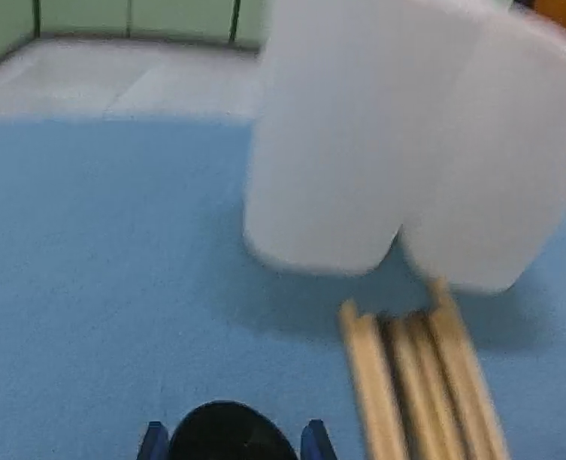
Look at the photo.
Operator: From this vantage point, how far off is point (x=397, y=174), in cm? Reply in plain English.
Robot: In this image, the depth of point (x=397, y=174) is roughly 15.4 cm.
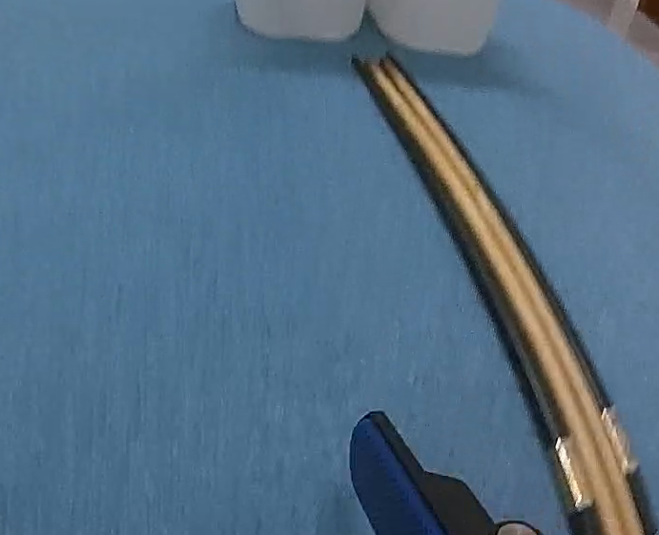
Operator: From this vantage point, how far off is point (x=216, y=262), in cm? Reply in plain English.
Robot: In this image, the depth of point (x=216, y=262) is roughly 16.8 cm.
